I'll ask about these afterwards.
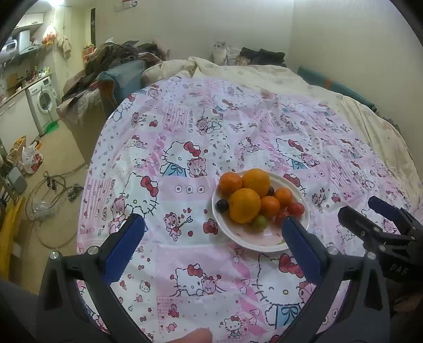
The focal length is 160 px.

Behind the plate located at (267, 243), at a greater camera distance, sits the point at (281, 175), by 13.1 cm.
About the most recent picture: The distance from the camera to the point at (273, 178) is 35.7 cm.
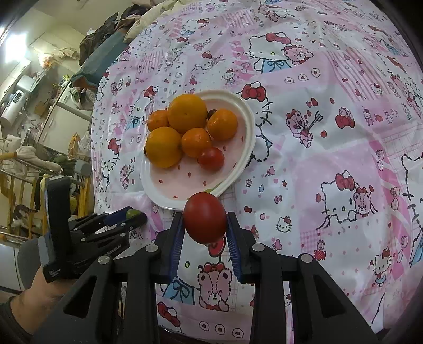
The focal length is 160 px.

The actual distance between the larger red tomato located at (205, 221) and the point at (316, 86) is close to 21.7 cm.
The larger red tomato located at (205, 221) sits 10.8 cm from the camera.
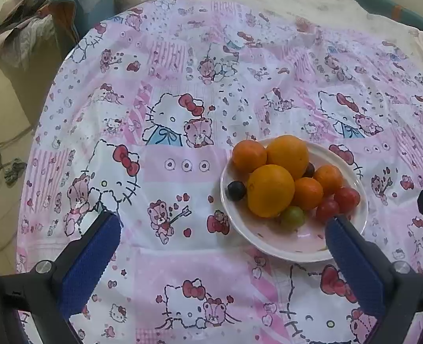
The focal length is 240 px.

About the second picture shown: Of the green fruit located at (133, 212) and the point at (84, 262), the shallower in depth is the point at (84, 262).
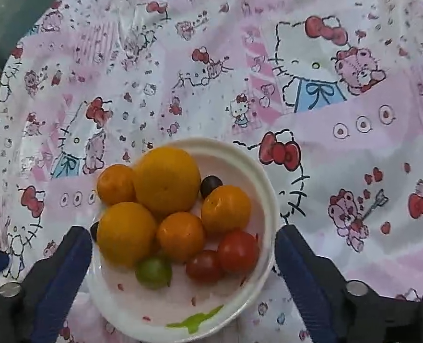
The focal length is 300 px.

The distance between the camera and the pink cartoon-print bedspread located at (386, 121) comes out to 22.0 cm.
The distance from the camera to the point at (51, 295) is 7.3 cm.
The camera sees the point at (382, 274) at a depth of 18.6 cm.
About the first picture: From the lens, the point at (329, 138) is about 52.2 cm away.
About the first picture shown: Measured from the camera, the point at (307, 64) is 113.9 cm away.
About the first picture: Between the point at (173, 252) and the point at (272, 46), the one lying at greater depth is the point at (272, 46).
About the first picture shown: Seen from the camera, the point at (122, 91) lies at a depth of 41.3 cm.
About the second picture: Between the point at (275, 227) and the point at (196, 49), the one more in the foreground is the point at (275, 227).
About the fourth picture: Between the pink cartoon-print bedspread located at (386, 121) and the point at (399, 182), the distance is 5.3 cm.
